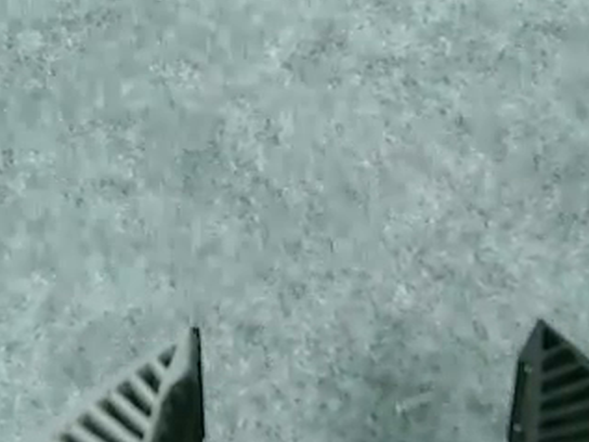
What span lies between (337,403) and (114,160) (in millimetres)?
66

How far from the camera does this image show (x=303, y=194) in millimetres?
170

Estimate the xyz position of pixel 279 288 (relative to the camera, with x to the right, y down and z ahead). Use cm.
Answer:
(-0.3, 1.3, 16.5)

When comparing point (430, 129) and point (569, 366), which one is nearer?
point (569, 366)

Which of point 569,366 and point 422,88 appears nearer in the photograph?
point 569,366

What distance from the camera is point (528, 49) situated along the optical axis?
17.8 cm

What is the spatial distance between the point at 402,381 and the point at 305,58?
0.070 meters

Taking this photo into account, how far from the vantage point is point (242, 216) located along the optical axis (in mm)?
169

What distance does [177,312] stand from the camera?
16.4 centimetres

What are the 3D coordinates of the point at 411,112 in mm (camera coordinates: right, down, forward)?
(24, -23, 175)

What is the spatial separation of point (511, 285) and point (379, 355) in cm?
3.0

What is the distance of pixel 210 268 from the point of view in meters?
0.166

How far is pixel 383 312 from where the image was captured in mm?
164

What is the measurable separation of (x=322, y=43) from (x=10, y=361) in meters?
0.090

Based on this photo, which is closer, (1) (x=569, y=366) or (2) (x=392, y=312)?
(1) (x=569, y=366)

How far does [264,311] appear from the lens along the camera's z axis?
0.539 feet

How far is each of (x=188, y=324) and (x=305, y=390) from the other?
0.085ft

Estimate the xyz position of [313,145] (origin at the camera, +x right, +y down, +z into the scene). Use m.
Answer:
(0.004, -0.016, 0.173)

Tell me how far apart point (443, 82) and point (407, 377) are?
0.202ft

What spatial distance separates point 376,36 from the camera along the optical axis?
0.180 metres

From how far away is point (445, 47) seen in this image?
0.588 feet
